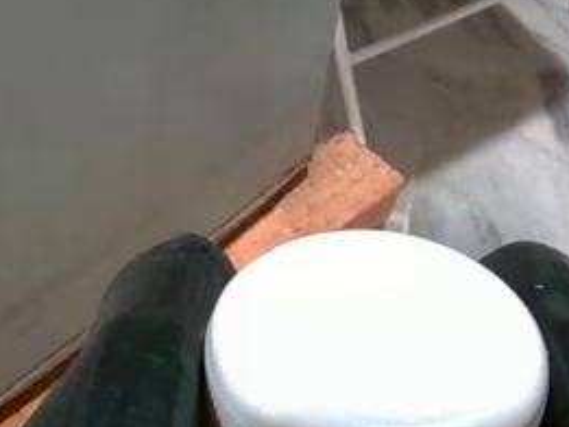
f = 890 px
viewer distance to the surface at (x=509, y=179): 45 inches
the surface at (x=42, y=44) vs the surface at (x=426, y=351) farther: the surface at (x=42, y=44)
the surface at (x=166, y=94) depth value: 23 inches
